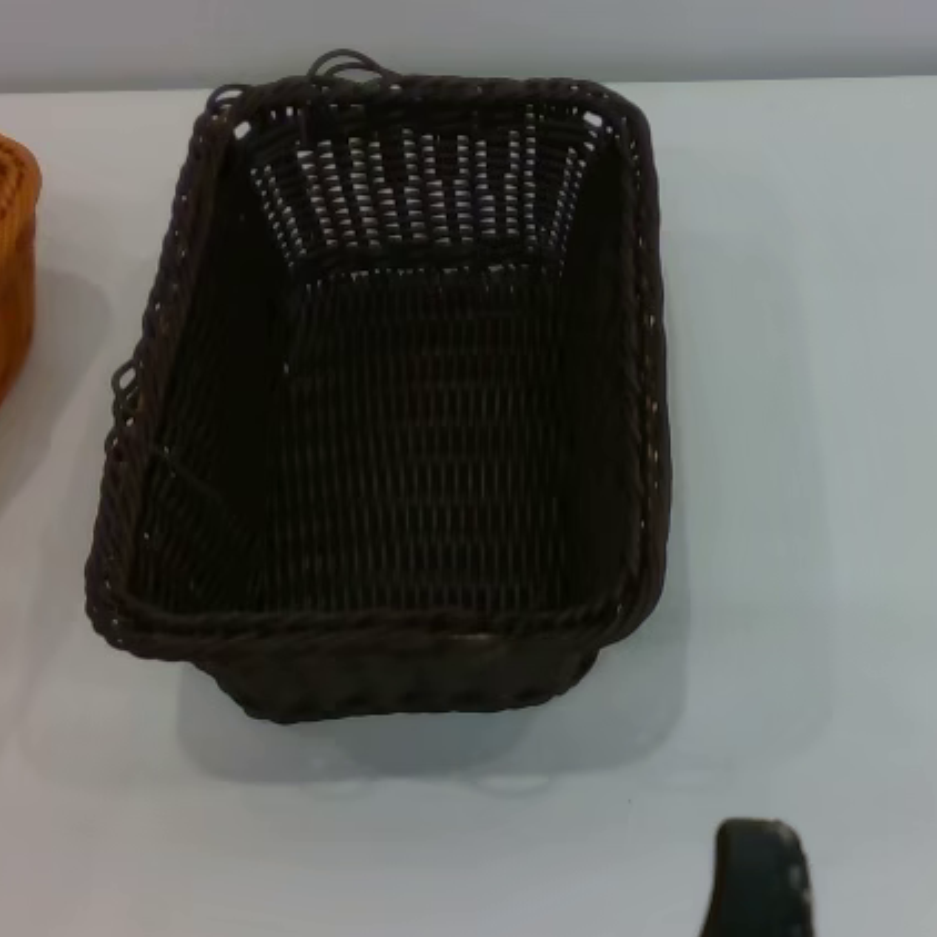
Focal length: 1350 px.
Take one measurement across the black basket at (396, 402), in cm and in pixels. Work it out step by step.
Physical size ≈ 20.3 cm
Opposite edges: (125, 361), (669, 433)
Apparent size = √((669 − 125)² + (433 − 361)²) = 549 px
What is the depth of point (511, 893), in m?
0.487
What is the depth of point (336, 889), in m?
0.489
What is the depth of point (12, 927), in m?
0.483
